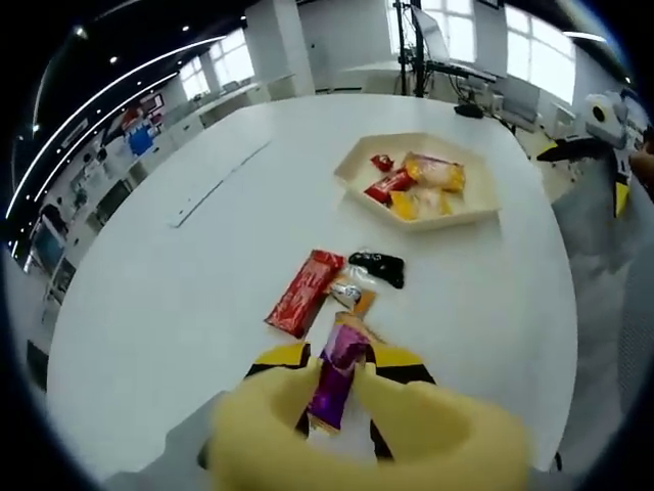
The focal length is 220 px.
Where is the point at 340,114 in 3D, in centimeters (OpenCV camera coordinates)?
(1.2, -35.6, 49.0)

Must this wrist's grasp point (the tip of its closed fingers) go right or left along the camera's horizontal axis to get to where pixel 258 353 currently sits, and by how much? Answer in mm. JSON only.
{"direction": "left", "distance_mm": 63}

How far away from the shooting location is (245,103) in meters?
2.176

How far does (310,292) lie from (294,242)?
0.072 metres

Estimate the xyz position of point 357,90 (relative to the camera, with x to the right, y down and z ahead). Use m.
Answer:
(0.439, -3.340, 3.643)

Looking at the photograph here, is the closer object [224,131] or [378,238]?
[378,238]

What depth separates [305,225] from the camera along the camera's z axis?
0.242m

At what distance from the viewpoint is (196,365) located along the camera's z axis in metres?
0.152

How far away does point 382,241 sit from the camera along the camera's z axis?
21.2 cm

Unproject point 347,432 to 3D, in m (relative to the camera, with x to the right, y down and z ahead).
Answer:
(0.008, 0.129, 0.112)

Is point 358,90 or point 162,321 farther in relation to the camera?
point 358,90

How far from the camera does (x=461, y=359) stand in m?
0.131

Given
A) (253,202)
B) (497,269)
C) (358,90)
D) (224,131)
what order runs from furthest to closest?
(358,90), (224,131), (253,202), (497,269)

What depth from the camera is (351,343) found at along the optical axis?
120mm

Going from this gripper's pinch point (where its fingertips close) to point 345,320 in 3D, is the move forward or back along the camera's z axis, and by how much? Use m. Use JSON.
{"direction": "forward", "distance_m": 0.020}

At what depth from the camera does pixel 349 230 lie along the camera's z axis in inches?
8.96

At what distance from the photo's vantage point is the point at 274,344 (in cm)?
16.2

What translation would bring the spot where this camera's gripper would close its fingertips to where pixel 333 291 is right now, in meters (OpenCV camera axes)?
(0.000, -0.016, 0.051)

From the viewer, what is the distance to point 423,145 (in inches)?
11.81

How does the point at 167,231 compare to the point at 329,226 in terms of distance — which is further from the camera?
the point at 167,231

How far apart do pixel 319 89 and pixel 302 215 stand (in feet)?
16.825

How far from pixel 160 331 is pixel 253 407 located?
0.728 feet

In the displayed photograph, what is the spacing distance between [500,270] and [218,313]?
28.5 cm

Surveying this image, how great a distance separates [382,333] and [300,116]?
1.983 feet

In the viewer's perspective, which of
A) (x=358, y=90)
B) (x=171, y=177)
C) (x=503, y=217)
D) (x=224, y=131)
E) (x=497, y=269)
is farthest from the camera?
(x=358, y=90)

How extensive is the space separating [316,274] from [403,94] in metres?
1.731

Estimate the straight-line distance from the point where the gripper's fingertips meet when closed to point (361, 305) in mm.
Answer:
51
